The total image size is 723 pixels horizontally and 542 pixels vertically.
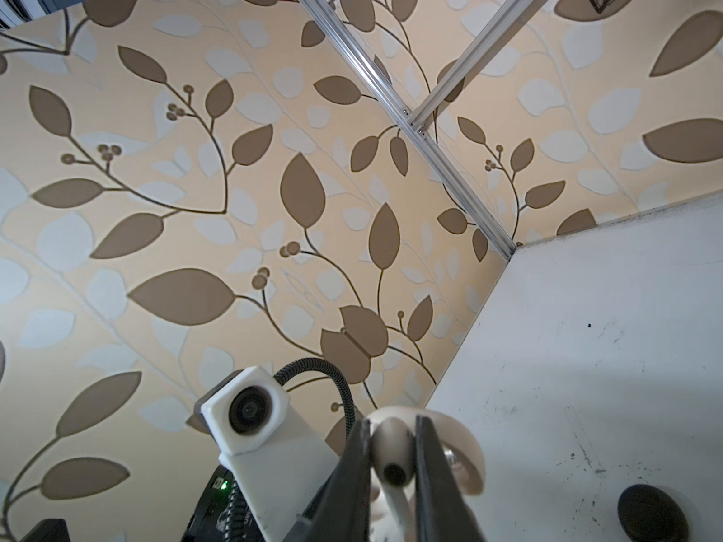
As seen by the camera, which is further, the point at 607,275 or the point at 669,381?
the point at 607,275

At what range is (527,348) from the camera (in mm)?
512

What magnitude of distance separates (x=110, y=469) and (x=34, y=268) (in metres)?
0.306

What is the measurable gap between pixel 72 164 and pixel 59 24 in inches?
9.18

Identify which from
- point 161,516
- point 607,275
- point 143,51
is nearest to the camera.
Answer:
point 607,275

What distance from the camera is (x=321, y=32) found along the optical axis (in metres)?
0.747

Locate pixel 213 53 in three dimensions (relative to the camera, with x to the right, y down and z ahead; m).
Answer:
(-0.300, -0.419, 0.649)

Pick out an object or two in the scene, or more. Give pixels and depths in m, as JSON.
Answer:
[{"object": "white earbud", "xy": [390, 453], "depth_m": 0.093}]

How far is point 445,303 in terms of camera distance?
75.9 centimetres

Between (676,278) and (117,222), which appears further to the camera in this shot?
(117,222)

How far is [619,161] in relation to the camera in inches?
19.97

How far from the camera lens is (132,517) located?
1.683 feet

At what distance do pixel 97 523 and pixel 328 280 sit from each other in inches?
19.10

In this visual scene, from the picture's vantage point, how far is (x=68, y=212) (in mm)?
538

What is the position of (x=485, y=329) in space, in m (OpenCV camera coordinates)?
(0.274, 0.119, 0.645)

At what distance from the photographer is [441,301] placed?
75.5cm

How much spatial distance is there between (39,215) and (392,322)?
2.062 feet

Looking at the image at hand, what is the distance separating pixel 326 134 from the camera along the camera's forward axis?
0.712 metres
